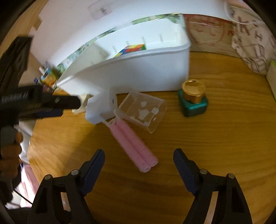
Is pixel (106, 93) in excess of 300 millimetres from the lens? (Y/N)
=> N
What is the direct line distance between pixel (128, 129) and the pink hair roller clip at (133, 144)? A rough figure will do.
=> Around 24 millimetres, point to point.
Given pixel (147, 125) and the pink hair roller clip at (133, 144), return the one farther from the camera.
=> Pixel (147, 125) is further.
